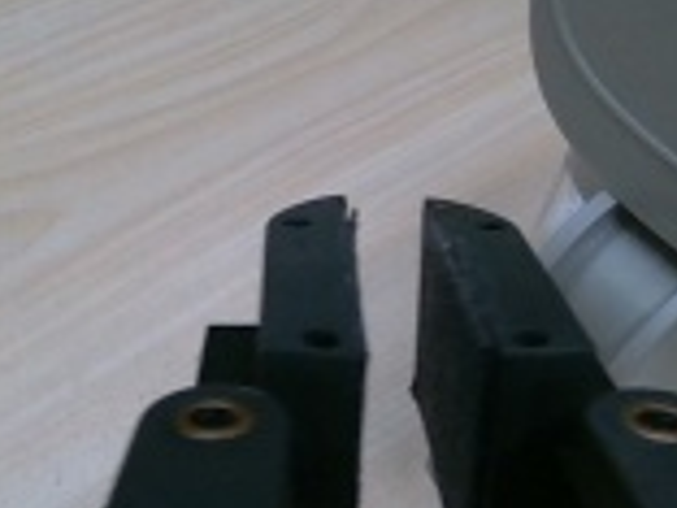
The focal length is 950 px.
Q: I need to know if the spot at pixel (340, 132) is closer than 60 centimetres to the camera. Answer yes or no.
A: yes
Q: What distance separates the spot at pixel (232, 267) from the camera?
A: about 24.5 centimetres
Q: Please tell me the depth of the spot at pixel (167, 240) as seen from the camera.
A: about 24.8 centimetres
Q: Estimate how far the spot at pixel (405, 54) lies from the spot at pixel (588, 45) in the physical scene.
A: about 18.2 centimetres
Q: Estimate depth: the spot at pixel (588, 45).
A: about 13.4 centimetres
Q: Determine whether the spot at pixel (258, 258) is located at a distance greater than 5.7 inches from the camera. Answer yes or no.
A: yes
